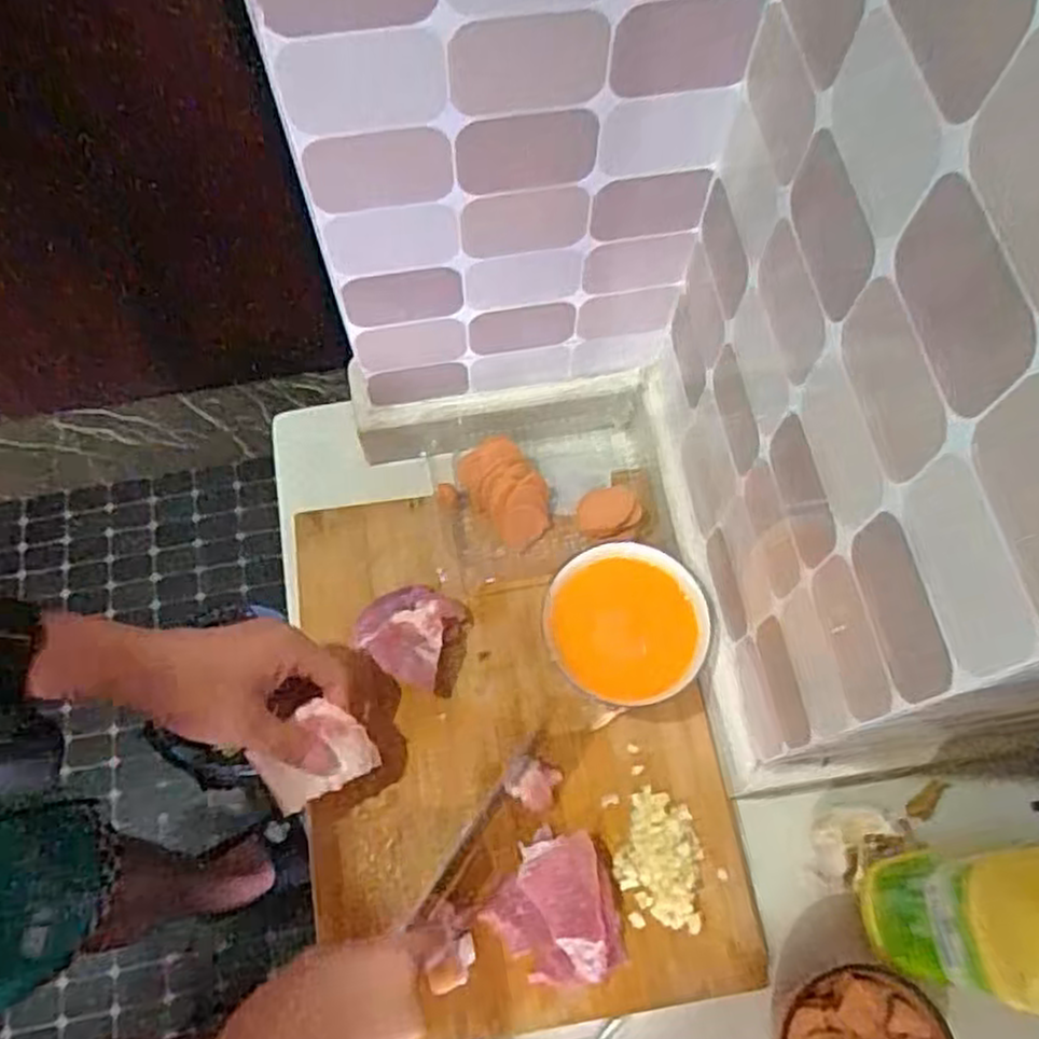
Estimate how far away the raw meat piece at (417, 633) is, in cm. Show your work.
Opposite edges: (355, 624), (462, 652)
True span ~ 7.8 cm
Span in the image = sqrt((462 - 355)**2 + (652 - 624)**2) = 111 px
Focal length ~ 820 px
Depth = focal length * true span / span in the image = 820 * 7.8 / 111 = 57.6 cm
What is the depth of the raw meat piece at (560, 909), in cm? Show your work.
Opposite edges: (558, 835), (558, 985)
True span ~ 9.5 cm
Span in the image = 985 - 835 = 150 px
Depth = focal length * true span / span in the image = 820 * 9.5 / 150 = 51.9 cm
